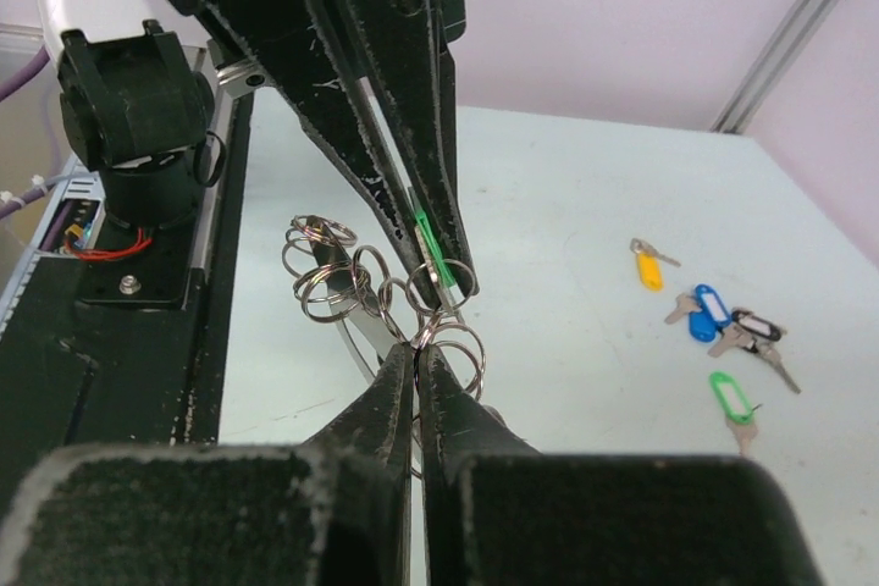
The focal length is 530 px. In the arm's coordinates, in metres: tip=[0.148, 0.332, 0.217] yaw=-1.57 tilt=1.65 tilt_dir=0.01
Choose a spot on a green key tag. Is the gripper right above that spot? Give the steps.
Green key tag: at (733, 399)
Spot straight below the gripper: (354, 572)
Error right in the image ≈ 0.295 m
Error up in the image ≈ 0.142 m
Image right, in the arm's axes = (cos(yaw), sin(yaw)) = (cos(-1.57), sin(-1.57)) = (0.001, -1.000)
Image up, in the arm's axes = (-sin(yaw), cos(yaw)) = (1.000, 0.001)
Move = error right × image right + error up × image up = 0.295 × (0.001, -1.000) + 0.142 × (1.000, 0.001) = (0.142, -0.295) m
New position = tip + move = (0.148, 0.332) + (0.142, -0.295) = (0.290, 0.037) m
Distance to move = √(0.142² + (-0.295)²) = 0.327 m
Lined up (within 0.02 m)? 0.327 ≥ 0.02, so no
